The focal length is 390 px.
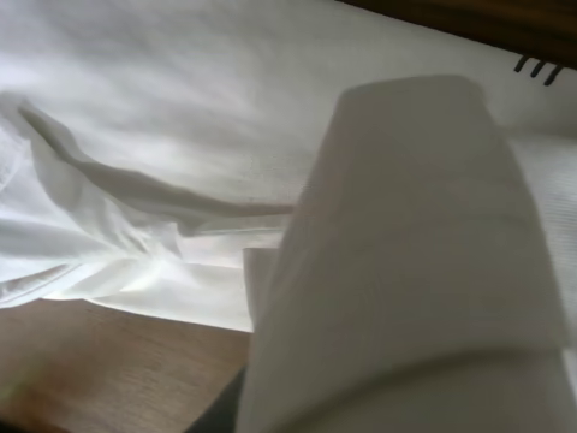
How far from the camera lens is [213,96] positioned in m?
0.165

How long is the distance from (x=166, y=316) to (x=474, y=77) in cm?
18.9

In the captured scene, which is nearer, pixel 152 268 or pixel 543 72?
pixel 543 72

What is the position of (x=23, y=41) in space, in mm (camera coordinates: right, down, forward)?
(-120, -79, 182)

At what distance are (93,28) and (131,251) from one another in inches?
4.05

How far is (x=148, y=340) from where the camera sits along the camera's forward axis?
238 millimetres

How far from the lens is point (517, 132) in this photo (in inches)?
5.25

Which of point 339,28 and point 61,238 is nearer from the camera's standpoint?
point 339,28

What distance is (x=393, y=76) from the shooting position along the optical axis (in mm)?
142

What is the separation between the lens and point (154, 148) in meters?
0.183

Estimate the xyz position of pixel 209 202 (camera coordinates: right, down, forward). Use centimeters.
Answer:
(-3.6, -0.6, 18.4)

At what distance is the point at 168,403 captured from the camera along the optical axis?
0.252 meters

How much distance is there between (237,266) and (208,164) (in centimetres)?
4.9

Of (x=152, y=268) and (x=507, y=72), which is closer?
(x=507, y=72)

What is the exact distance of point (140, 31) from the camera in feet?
0.543

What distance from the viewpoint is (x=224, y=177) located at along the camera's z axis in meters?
0.178

